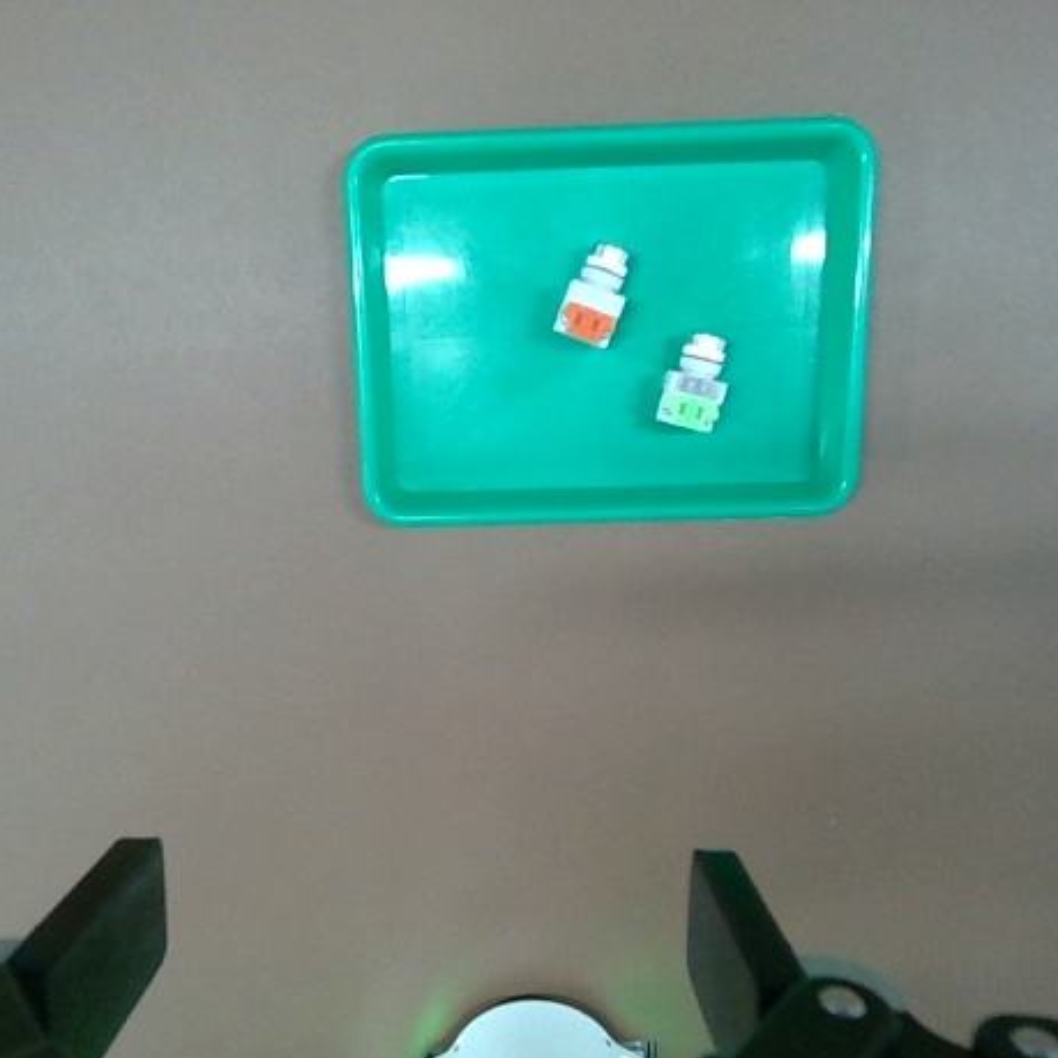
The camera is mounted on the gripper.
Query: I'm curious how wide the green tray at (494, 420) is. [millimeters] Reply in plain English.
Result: Maybe 333 mm.
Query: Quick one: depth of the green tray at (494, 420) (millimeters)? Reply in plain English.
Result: Close to 625 mm.
